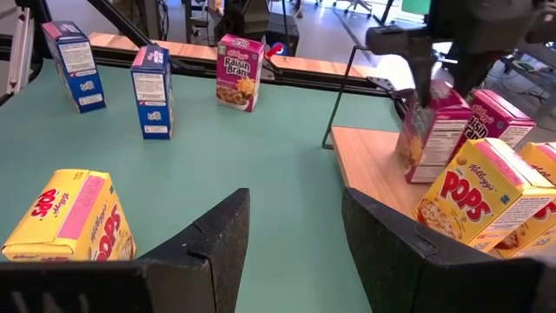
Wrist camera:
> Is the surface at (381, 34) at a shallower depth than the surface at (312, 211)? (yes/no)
yes
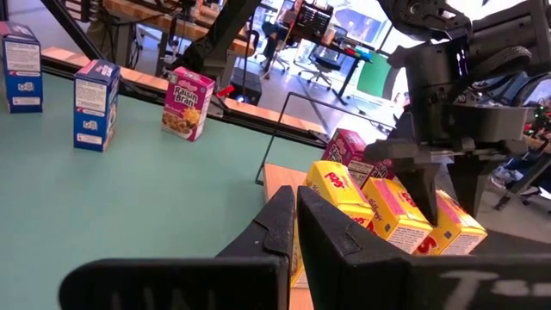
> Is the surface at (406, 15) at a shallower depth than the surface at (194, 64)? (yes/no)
yes
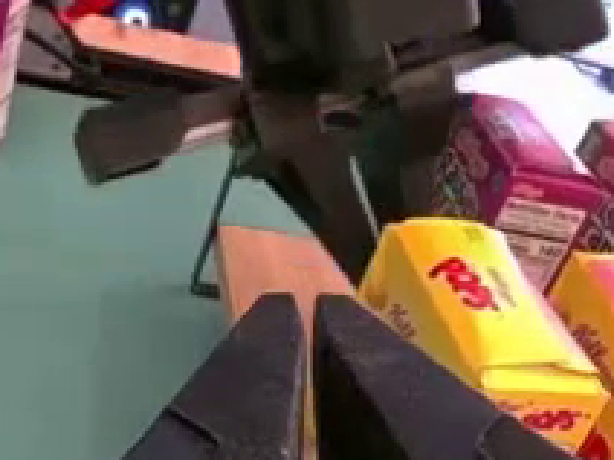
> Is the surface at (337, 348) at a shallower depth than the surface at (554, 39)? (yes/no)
yes
